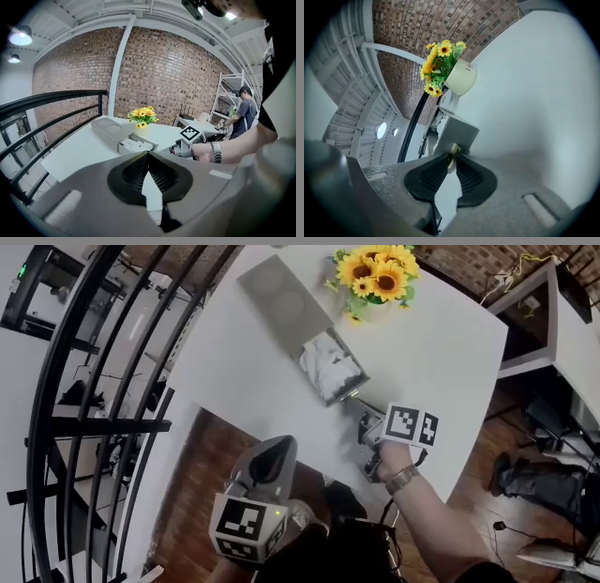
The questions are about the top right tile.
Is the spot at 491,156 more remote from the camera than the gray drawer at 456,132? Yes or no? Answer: No
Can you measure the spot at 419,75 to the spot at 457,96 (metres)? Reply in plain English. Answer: Between the spot at 419,75 and the spot at 457,96, the distance is 1.325 m.
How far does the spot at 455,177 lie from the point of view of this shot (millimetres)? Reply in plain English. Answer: The estimated depth of the spot at 455,177 from the camera is 119 mm.
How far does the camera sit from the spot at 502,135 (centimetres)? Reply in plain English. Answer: The distance from the camera to the spot at 502,135 is 8.0 cm.
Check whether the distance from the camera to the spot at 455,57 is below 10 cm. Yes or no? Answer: No
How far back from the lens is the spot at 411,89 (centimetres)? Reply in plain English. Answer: The distance between the lens and the spot at 411,89 is 158.6 cm.
